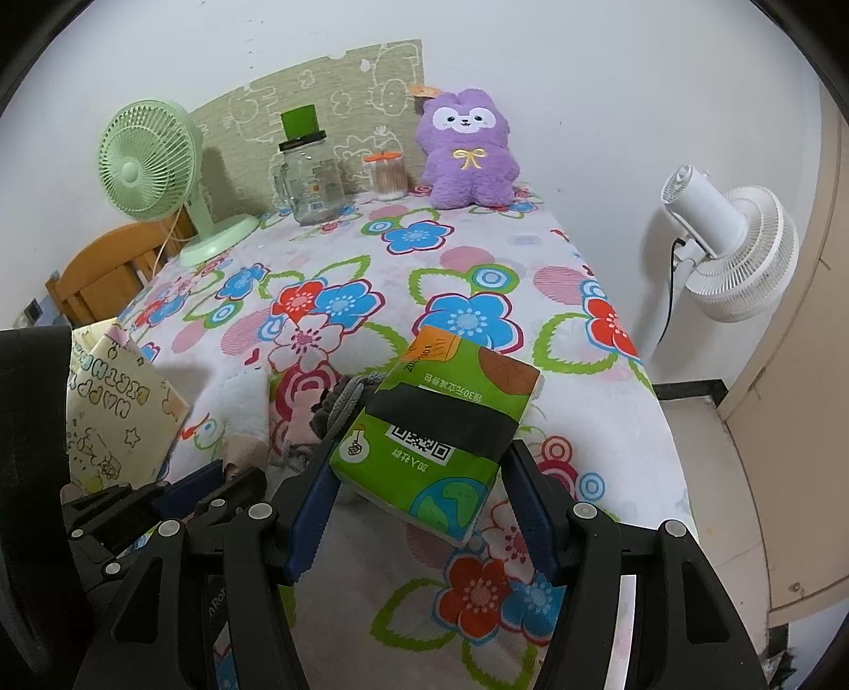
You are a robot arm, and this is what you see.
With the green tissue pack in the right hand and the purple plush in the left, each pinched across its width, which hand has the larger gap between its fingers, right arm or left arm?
left arm
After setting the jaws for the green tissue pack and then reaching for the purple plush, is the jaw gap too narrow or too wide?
too narrow
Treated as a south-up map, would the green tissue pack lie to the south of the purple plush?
no
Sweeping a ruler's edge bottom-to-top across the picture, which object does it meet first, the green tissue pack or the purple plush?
the green tissue pack
